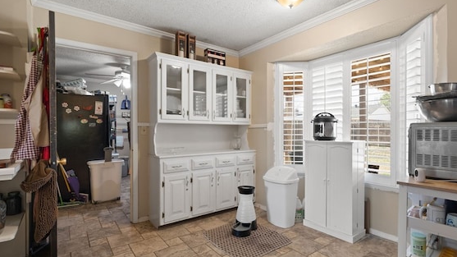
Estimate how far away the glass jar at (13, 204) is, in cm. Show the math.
Edges: (13, 190), (13, 215)
Actual span ≈ 21.1 cm
Apparent span = 215 - 190 = 25 px
Focal length ≈ 240 px
Distance from the camera = focal length × actual span / apparent span = 240 × 21.1 / 25 = 202.6 cm
